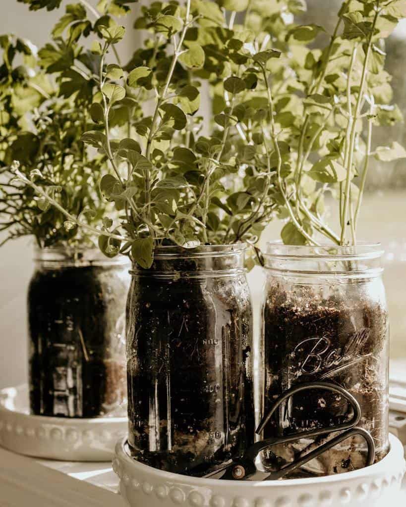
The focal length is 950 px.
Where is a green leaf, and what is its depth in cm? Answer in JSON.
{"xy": [327, 171], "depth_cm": 73.0}
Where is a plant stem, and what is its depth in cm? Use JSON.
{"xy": [355, 130], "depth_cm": 75.4}
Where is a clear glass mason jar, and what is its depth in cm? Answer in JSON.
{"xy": [326, 349], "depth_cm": 67.2}
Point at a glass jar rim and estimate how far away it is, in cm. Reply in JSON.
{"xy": [324, 251], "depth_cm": 71.0}
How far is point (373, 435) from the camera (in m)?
0.686
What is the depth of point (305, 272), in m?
0.691
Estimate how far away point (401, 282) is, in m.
0.968
